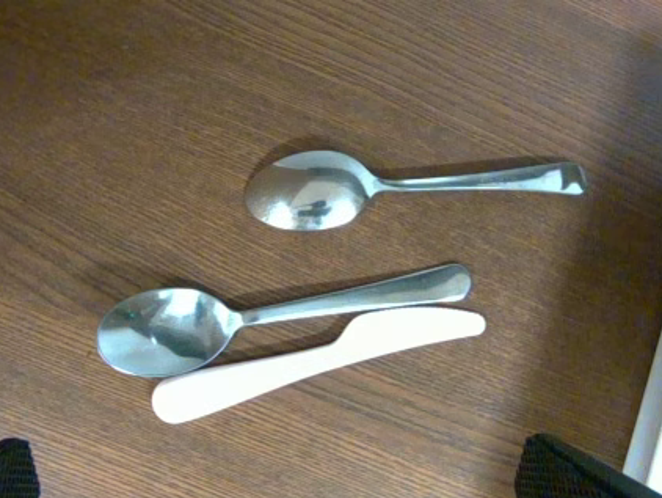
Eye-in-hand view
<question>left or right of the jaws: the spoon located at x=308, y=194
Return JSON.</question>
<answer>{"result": "right"}</answer>
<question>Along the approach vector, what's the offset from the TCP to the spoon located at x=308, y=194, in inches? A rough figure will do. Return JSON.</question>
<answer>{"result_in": 7}</answer>
